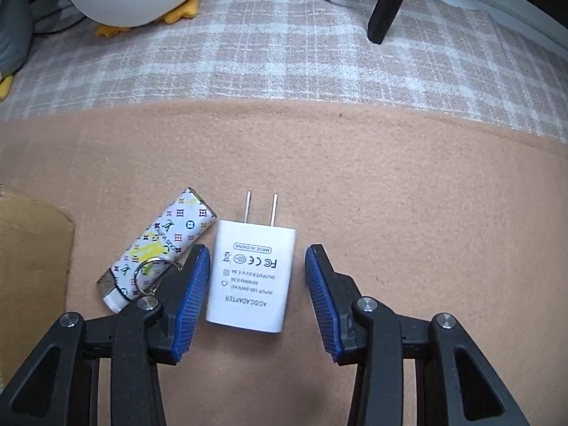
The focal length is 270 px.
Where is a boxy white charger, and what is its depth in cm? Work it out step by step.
Position in the image: (251, 270)
Opposite edges: (213, 255), (291, 265)
Size in the image = sqrt((291 - 213)**2 + (265 - 255)**2) = 79 px
True size ~ 3.3 cm
Depth = focal length * true size / size in the image = 270 * 3.3 / 79 = 11.3 cm
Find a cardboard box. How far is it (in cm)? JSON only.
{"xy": [30, 234], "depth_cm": 10.5}
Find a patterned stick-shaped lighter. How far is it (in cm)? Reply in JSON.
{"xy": [187, 216], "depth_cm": 13.3}
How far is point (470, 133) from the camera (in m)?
0.138
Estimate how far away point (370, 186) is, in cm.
13.8
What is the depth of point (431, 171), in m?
0.136
